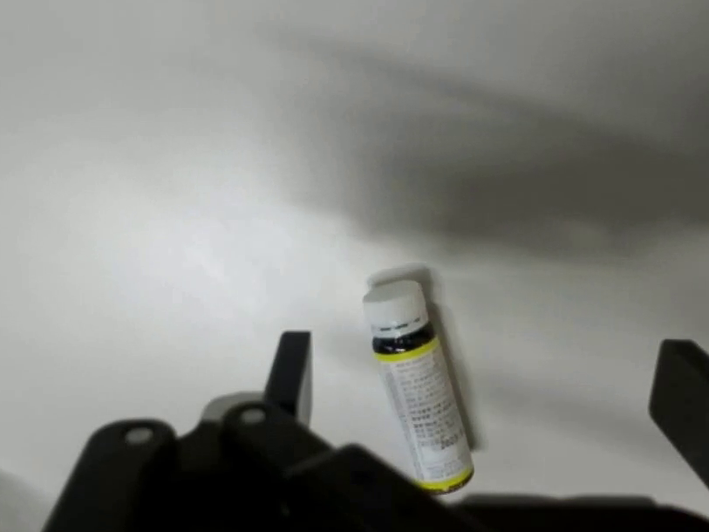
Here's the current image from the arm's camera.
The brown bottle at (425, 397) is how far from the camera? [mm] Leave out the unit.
223
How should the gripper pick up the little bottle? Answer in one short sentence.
Grip it gently across the middle of its body so it doesn't roll away.
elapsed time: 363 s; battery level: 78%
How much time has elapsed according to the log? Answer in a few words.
363 seconds
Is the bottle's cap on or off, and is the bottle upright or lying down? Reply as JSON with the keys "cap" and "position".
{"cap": "on", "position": "lying down"}
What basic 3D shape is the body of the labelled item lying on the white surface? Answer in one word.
Cylinder
